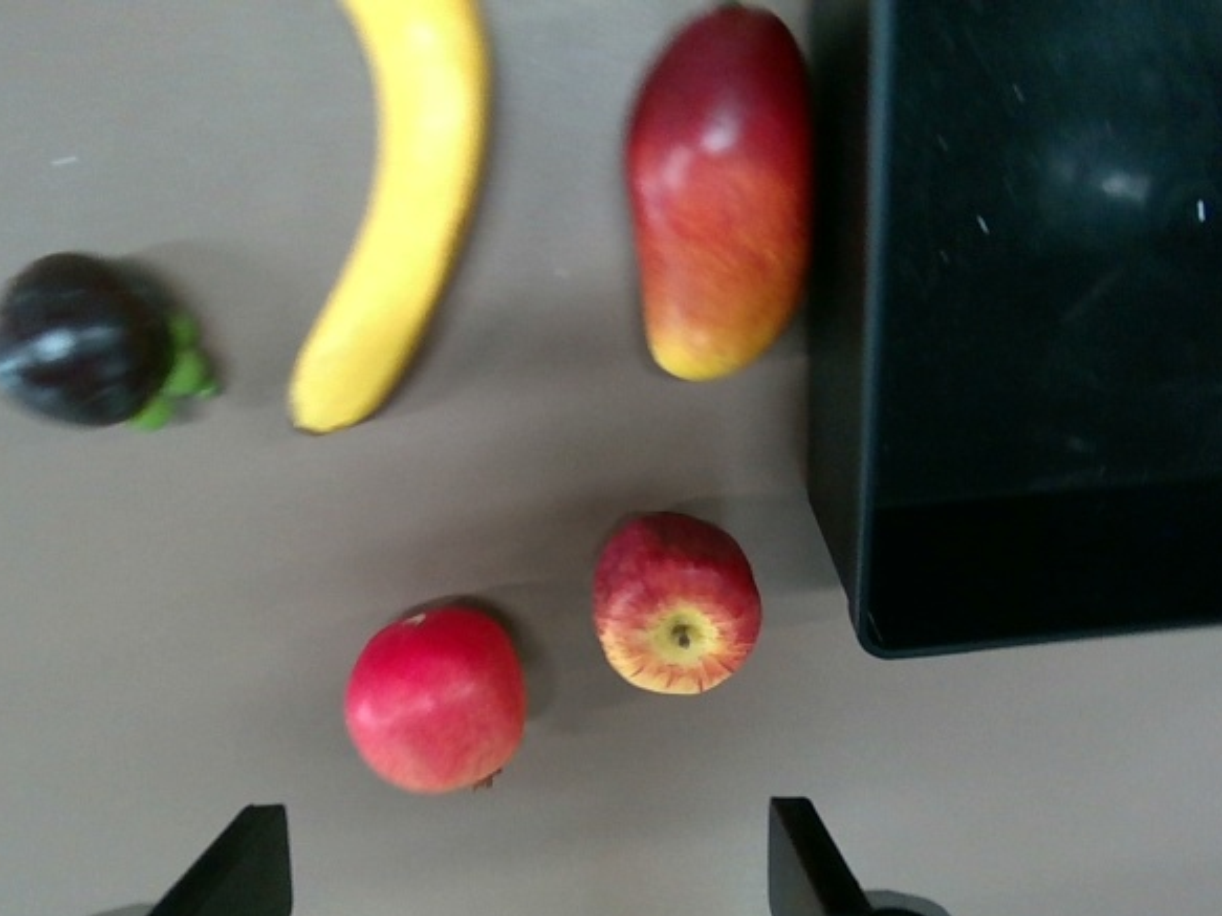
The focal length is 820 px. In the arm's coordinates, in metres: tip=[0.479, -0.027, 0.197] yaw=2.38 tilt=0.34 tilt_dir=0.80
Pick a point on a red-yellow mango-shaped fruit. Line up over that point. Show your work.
Red-yellow mango-shaped fruit: at (722, 189)
Where the gripper would land: (560, 458)
Offset right in the image ≈ 0.056 m
Offset up in the image ≈ 0.110 m
Image right, in the arm's axes = (cos(yaw), sin(yaw)) = (cos(2.38), sin(2.38)) = (-0.724, 0.690)
Image up, in the arm's axes = (-sin(yaw), cos(yaw)) = (-0.690, -0.724)
Move = offset right * image right + offset up * image up = 0.056 * (-0.724, 0.690) + 0.110 * (-0.690, -0.724) = (-0.116, -0.041) m
Goal = tip + move = (0.479, -0.027) + (-0.116, -0.041) = (0.363, -0.068) m
Distance to move = sqrt((-0.116)^2 + (-0.041)^2) = 0.123 m
Lined up already (within 0.02 m)? 0.123 >= 0.02, so no
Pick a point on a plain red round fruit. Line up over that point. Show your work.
Plain red round fruit: at (439, 699)
Where the gripper would land: (560, 458)
Offset right in the image ≈ -0.050 m
Offset up in the image ≈ -0.081 m
Image right, in the arm's axes = (cos(yaw), sin(yaw)) = (cos(2.38), sin(2.38)) = (-0.724, 0.690)
Image up, in the arm's axes = (-sin(yaw), cos(yaw)) = (-0.690, -0.724)
Move = offset right * image right + offset up * image up = -0.050 * (-0.724, 0.690) + (-0.081) * (-0.690, -0.724) = (0.092, 0.024) m
Goal = tip + move = (0.479, -0.027) + (0.092, 0.024) = (0.571, -0.003) m
Distance to move = sqrt(0.092^2 + 0.024^2) = 0.095 m
Lined up already (within 0.02 m)? 0.095 >= 0.02, so no
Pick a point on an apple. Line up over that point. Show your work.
Apple: at (675, 600)
Where the gripper would land: (560, 458)
Offset right in the image ≈ 0.045 m
Offset up in the image ≈ -0.036 m
Image right, in the arm's axes = (cos(yaw), sin(yaw)) = (cos(2.38), sin(2.38)) = (-0.724, 0.690)
Image up, in the arm's axes = (-sin(yaw), cos(yaw)) = (-0.690, -0.724)
Move = offset right * image right + offset up * image up = 0.045 * (-0.724, 0.690) + (-0.036) * (-0.690, -0.724) = (-0.008, 0.057) m
Goal = tip + move = (0.479, -0.027) + (-0.008, 0.057) = (0.471, 0.030) m
Distance to move = sqrt((-0.008)^2 + 0.057^2) = 0.058 m
Lined up already (within 0.02 m)? 0.058 >= 0.02, so no
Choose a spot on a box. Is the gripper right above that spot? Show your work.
Box: at (956, 315)
Where the gripper would land: (560, 458)
Offset right in the image ≈ 0.163 m
Offset up in the image ≈ 0.058 m
Image right, in the arm's axes = (cos(yaw), sin(yaw)) = (cos(2.38), sin(2.38)) = (-0.724, 0.690)
Image up, in the arm's axes = (-sin(yaw), cos(yaw)) = (-0.690, -0.724)
Move = offset right * image right + offset up * image up = 0.163 * (-0.724, 0.690) + 0.058 * (-0.690, -0.724) = (-0.158, 0.070) m
Goal = tip + move = (0.479, -0.027) + (-0.158, 0.070) = (0.321, 0.043) m
Distance to move = sqrt((-0.158)^2 + 0.070^2) = 0.173 m
Lined up (within 0.02 m)? 0.173 >= 0.02, so no
